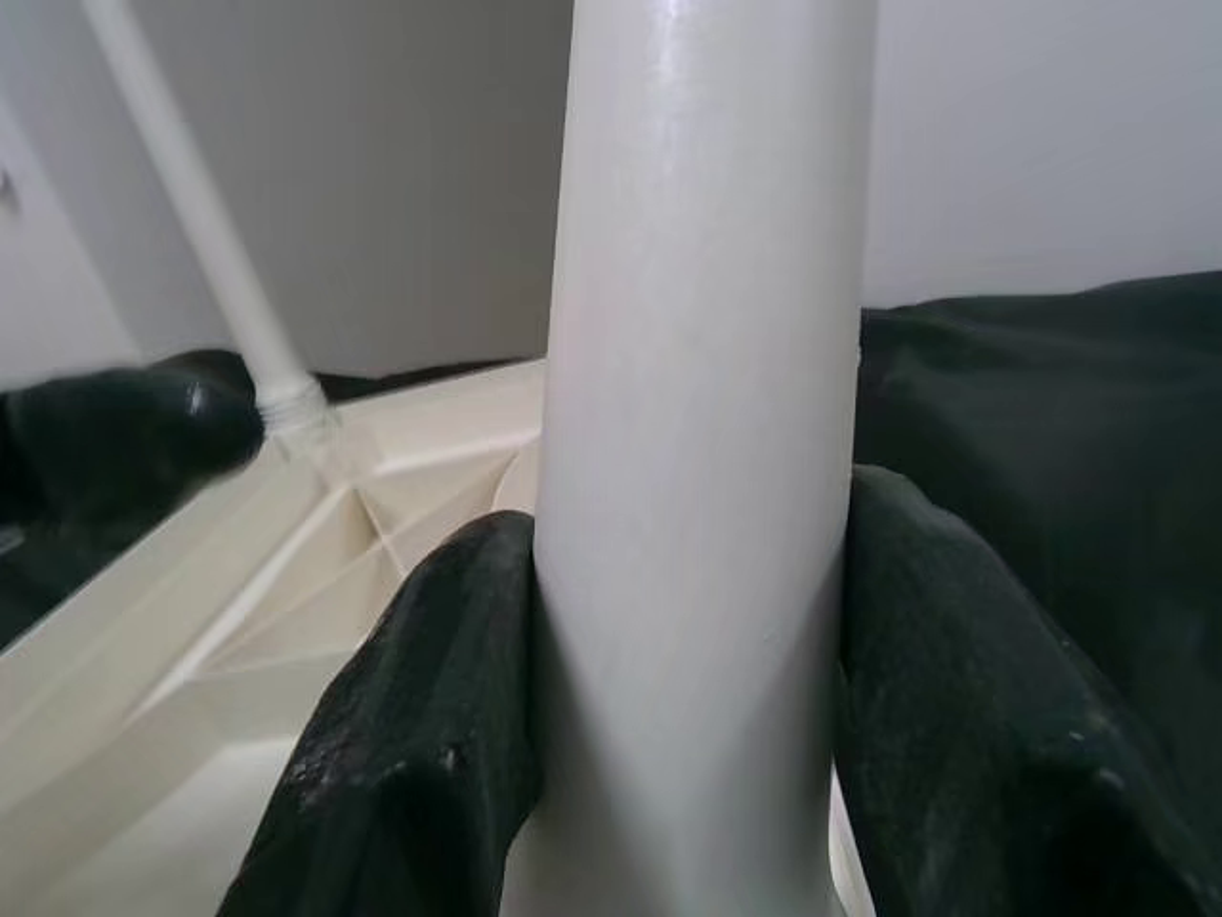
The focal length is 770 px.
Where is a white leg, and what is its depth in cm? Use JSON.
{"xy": [701, 363], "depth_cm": 7.2}
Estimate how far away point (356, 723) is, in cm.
6.1
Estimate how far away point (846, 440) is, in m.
0.076
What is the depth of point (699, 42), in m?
0.071
